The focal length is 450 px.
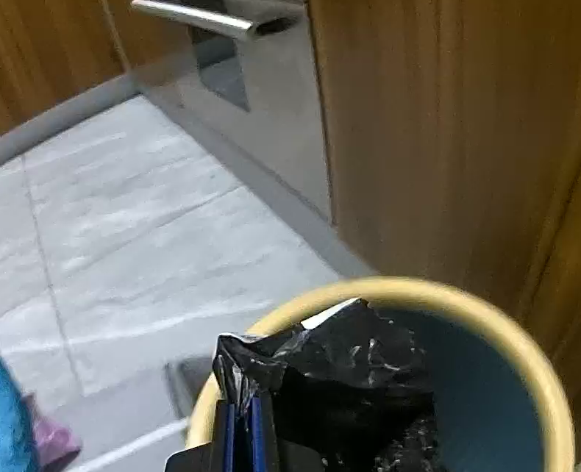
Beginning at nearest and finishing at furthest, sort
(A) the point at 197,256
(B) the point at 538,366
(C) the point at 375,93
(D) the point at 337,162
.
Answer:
(B) the point at 538,366
(C) the point at 375,93
(D) the point at 337,162
(A) the point at 197,256

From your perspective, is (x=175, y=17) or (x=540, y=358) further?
(x=175, y=17)

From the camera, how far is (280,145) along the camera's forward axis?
2.166ft

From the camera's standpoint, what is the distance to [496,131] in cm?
30.7

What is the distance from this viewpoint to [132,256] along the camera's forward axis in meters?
0.824

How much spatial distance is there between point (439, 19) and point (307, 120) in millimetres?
270

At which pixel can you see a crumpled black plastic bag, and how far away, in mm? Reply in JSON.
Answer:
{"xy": [355, 390], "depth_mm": 137}

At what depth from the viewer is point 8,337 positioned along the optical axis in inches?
27.94

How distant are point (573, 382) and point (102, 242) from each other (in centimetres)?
84.0

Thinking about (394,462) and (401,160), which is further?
(401,160)

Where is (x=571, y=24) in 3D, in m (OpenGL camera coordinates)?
(0.166, 0.130, -0.208)

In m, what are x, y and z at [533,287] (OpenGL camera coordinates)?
(0.202, -0.036, -0.334)

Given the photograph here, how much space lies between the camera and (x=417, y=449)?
14.3 cm

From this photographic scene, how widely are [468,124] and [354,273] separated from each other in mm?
357

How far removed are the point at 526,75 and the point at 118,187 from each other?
3.094 feet

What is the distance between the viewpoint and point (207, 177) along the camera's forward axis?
983mm

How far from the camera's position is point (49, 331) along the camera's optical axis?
708mm

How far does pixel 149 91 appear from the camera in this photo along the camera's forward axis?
1263mm
